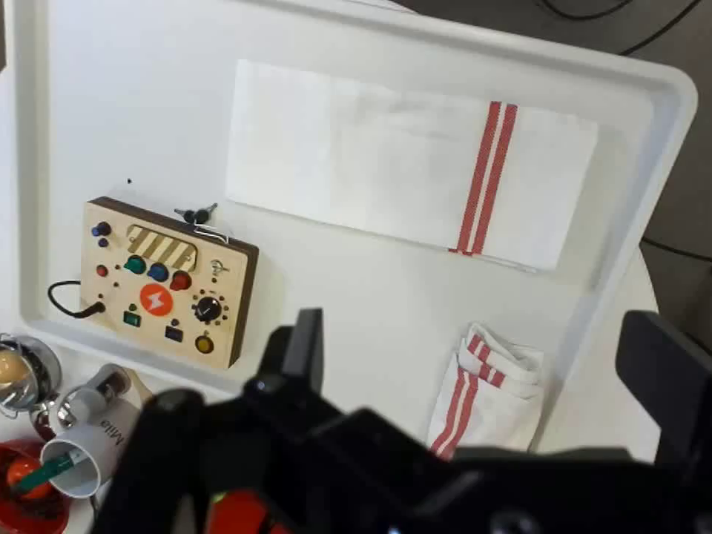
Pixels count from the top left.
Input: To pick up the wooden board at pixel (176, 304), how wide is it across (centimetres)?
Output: 20.0
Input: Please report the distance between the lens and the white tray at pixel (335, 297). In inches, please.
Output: 23.3
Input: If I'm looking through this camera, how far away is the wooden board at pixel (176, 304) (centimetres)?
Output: 60.2
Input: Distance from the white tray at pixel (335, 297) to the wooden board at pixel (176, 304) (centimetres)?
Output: 17.7
